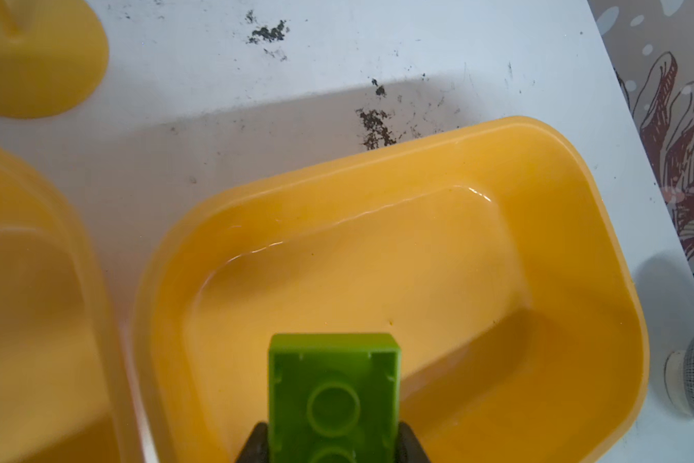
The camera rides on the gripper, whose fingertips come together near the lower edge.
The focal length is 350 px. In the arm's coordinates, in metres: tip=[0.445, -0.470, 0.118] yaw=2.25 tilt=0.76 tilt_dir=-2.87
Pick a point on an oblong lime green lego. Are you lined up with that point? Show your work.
Oblong lime green lego: pixel (333, 368)
Going straight down, the gripper lands at: (326, 442)
Offset right in the image ≈ -0.006 m (as if seen from straight overhead; perspective puts the point's pixel right of the landing spot)
Offset up in the image ≈ 0.020 m
Image right, in the arm's axes = (cos(yaw), sin(yaw)) = (cos(2.25), sin(2.25)) = (-0.628, 0.778)
Image up, in the arm's axes = (-sin(yaw), cos(yaw)) = (-0.778, -0.628)
Move = offset right · image right + offset up · image up = -0.006 · (-0.628, 0.778) + 0.020 · (-0.778, -0.628) = (-0.012, -0.017) m
Goal = tip + move = (0.445, -0.470) + (-0.012, -0.017) = (0.433, -0.487) m
Length of the move = √((-0.012)² + (-0.017)²) = 0.021 m
Lined up (within 0.02 m)? 0.021 ≥ 0.02, so no
